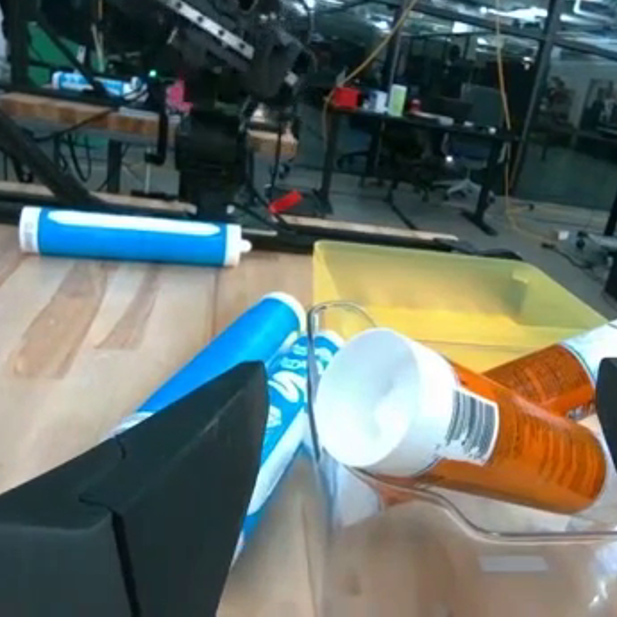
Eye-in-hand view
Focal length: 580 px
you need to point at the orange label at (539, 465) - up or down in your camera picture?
down
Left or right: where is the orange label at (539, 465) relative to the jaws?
right
